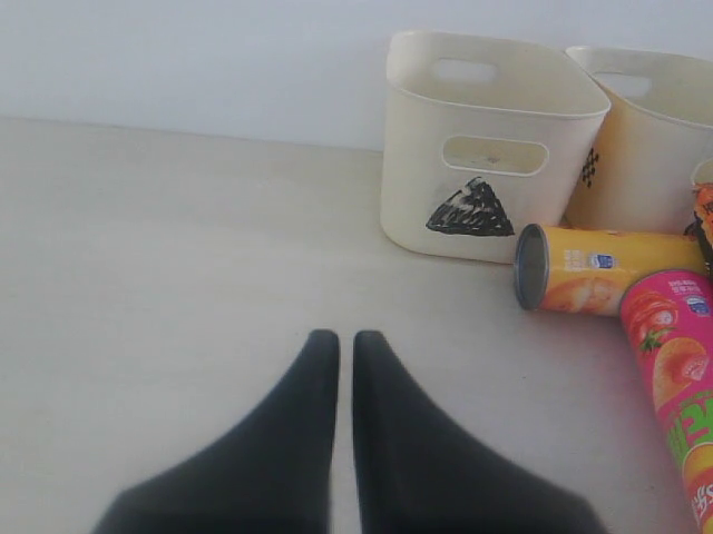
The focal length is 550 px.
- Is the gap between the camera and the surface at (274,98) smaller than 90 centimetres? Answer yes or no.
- Yes.
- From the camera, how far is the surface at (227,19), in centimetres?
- 61.3 centimetres.
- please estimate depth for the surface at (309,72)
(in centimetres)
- 64.6 centimetres.
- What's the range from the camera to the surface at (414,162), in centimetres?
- Somewhere near 44.5 centimetres.
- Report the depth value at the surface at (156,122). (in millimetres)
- That's 684 millimetres.
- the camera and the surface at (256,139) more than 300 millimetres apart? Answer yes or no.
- Yes.
